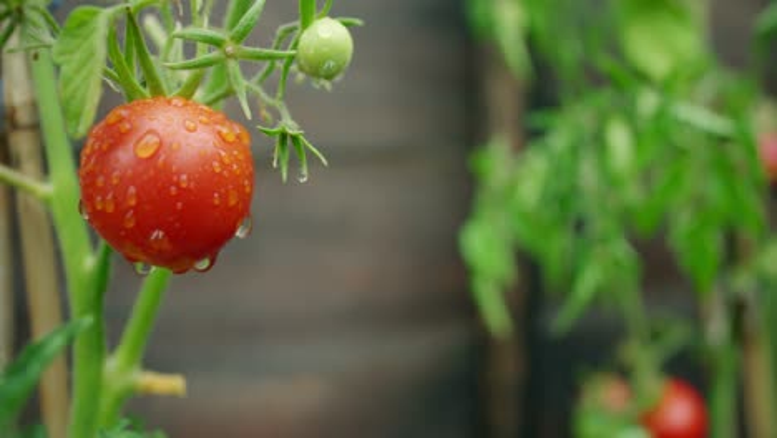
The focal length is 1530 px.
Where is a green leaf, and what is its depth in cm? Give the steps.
Pixel: (82, 65)
Opposite edges: (75, 136), (88, 7)
Span in the image = sqrt((88 - 75)^2 + (136 - 7)^2) = 130 px
Physical span: about 3.0 cm
Depth = focal length * physical span / span in the image = 1530 * 3.0 / 130 = 35.3 cm
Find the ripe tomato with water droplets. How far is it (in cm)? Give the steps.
Pixel: (168, 181)
Opposite edges: (87, 141), (249, 223)
Span in the image = sqrt((249 - 87)^2 + (223 - 141)^2) = 182 px
Physical span: about 4.2 cm
Depth = focal length * physical span / span in the image = 1530 * 4.2 / 182 = 35.3 cm
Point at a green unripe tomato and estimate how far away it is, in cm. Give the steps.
Pixel: (324, 48)
Opposite edges: (314, 77), (336, 20)
Span in the image = sqrt((336 - 314)^2 + (77 - 20)^2) = 61 px
Physical span: about 1.4 cm
Depth = focal length * physical span / span in the image = 1530 * 1.4 / 61 = 35.1 cm
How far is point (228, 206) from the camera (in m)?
0.355
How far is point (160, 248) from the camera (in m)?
0.353
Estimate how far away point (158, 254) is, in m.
0.355
